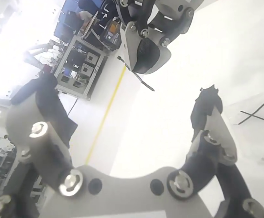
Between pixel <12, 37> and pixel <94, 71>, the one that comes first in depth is pixel <94, 71>.
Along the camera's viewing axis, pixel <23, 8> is four hundred twenty-two centimetres out.
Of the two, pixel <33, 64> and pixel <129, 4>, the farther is pixel <33, 64>.
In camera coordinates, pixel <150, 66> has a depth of eighteen centimetres.
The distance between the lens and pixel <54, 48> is three hundred twenty-nine centimetres.
